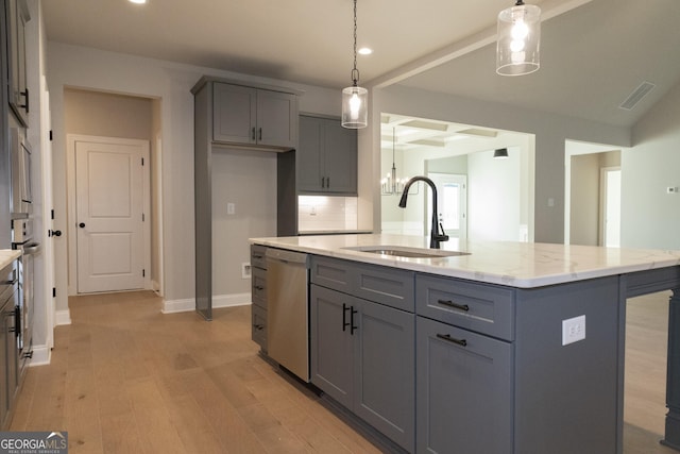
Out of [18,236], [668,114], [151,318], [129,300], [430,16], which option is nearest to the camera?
[18,236]

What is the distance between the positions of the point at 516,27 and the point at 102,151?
5.46 m

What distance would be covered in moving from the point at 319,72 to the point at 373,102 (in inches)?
30.9

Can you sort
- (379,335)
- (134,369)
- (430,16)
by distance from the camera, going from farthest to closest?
(430,16) > (134,369) > (379,335)

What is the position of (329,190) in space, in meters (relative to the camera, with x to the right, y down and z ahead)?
(-0.12, -0.45, 5.48)

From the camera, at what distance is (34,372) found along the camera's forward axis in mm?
2990

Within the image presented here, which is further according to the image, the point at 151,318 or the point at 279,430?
the point at 151,318

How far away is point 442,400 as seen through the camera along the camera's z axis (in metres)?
1.66

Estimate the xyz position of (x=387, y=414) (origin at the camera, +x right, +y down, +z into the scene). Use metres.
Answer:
(0.21, 0.82, 1.95)

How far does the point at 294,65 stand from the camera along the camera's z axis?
493cm

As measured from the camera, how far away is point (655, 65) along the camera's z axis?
6.56 metres

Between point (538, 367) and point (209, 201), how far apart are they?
368 cm

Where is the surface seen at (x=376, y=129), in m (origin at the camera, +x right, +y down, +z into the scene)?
(0.46, -1.22, 5.54)

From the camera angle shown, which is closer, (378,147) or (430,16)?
(430,16)

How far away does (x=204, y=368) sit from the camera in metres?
3.10

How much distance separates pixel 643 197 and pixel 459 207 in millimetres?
4158

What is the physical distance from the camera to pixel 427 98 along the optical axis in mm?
5941

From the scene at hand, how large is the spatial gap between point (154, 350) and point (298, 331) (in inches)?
58.9

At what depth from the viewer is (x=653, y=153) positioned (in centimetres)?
783

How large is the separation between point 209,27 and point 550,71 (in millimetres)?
4477

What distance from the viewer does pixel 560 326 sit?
1520 mm

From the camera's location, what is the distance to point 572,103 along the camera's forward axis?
694cm

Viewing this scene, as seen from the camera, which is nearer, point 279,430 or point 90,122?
point 279,430
